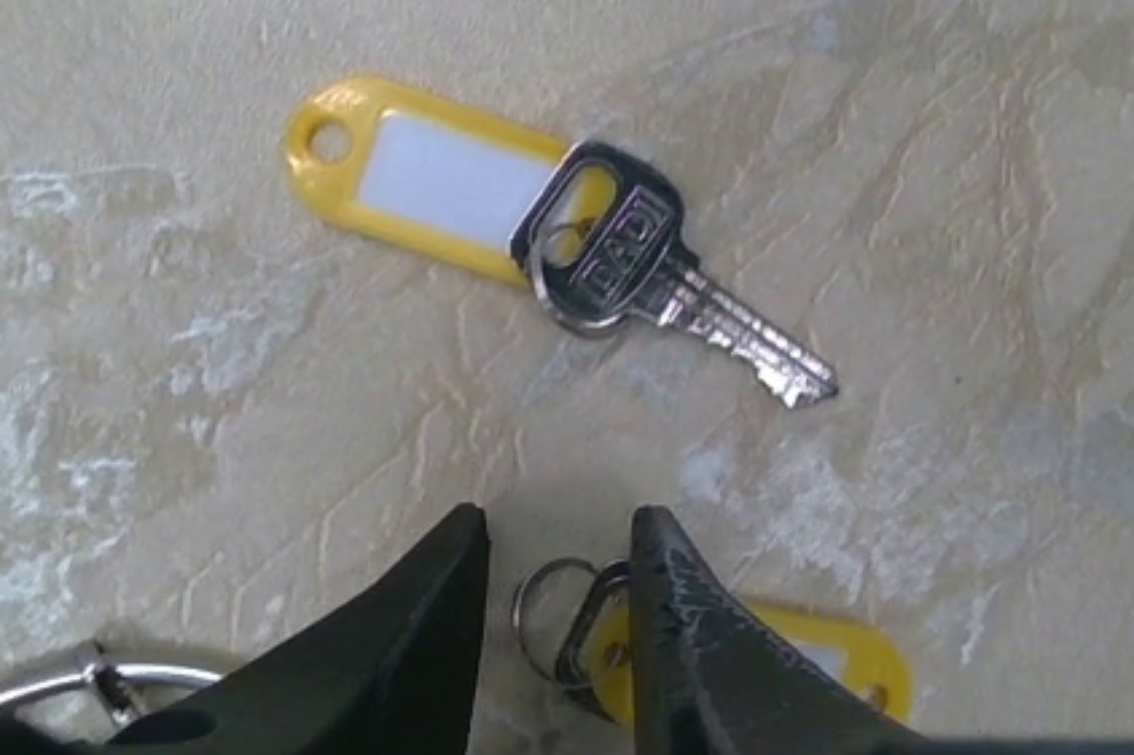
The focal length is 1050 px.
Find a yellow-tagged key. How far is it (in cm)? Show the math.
Location: (399, 165)
Endpoints: (288, 127), (531, 208)
Size in pixels = √((531 − 288)² + (208 − 127)²) = 256 px
Real size ≈ 3.6 cm
Depth = focal length × real size ÷ size in pixels = 1050 × 3.6 ÷ 256 = 14.8 cm
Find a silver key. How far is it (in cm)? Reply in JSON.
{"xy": [632, 267], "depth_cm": 15.1}
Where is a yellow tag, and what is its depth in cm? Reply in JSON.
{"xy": [847, 648], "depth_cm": 15.8}
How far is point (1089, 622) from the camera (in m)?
0.164
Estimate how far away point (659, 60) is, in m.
0.154
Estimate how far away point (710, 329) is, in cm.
15.4
